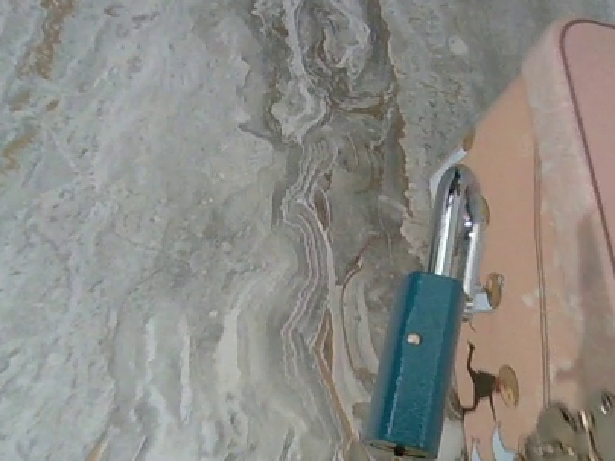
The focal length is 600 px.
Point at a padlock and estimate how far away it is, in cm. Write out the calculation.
Pixel: (436, 298)
Endpoints: (395, 301), (464, 319)
Size in pixels = √((464 - 395)² + (319 - 301)²) = 71 px
Actual size ≈ 1.1 cm
Distance = focal length · actual size / size in pixels = 600 · 1.1 / 71 = 9.3 cm
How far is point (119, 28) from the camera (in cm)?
21.6
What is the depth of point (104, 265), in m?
0.186
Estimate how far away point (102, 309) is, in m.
0.182
